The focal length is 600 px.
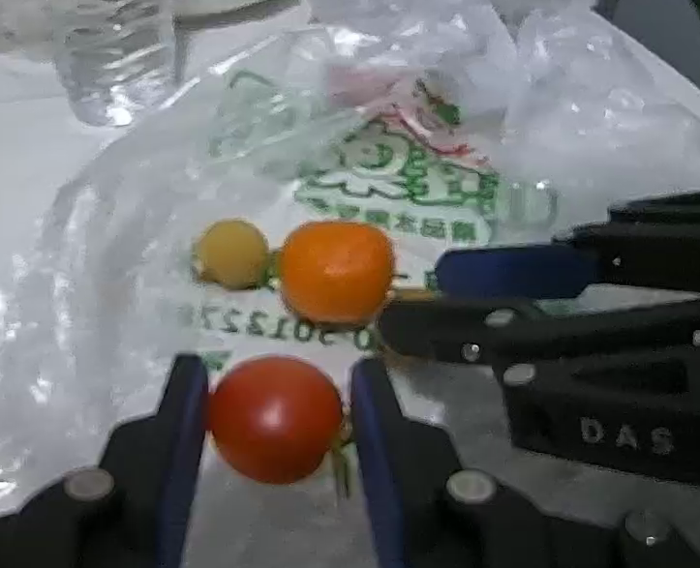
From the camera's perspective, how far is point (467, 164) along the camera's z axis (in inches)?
10.72

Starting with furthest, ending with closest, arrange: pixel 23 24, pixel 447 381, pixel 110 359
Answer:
pixel 23 24 → pixel 447 381 → pixel 110 359

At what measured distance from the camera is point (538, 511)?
7.7 centimetres

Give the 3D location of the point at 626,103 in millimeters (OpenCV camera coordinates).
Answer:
(149, -91, 280)

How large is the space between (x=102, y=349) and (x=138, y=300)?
1.43 inches

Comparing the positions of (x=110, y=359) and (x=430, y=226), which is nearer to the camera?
(x=110, y=359)

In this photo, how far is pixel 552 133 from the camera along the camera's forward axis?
0.297m

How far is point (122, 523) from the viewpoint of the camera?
7.3cm

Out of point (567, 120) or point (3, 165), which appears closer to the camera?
point (3, 165)

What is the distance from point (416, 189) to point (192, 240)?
0.351 feet

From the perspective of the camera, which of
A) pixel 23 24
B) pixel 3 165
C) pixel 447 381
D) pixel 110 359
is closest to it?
pixel 110 359

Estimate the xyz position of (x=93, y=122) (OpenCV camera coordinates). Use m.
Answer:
(-0.133, -0.084, 0.281)

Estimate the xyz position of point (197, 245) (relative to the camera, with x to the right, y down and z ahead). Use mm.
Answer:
(-56, -14, 214)

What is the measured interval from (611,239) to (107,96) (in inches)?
9.47

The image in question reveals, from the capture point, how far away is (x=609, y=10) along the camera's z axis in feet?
2.754

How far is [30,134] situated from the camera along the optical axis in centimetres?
27.3

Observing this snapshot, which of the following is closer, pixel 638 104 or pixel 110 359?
pixel 110 359

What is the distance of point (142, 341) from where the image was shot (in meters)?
0.192

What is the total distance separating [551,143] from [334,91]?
123 mm

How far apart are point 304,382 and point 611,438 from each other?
6.3 cm

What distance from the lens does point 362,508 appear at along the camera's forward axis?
0.171m

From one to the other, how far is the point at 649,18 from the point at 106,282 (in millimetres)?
632

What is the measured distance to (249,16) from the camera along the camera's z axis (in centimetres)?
37.4
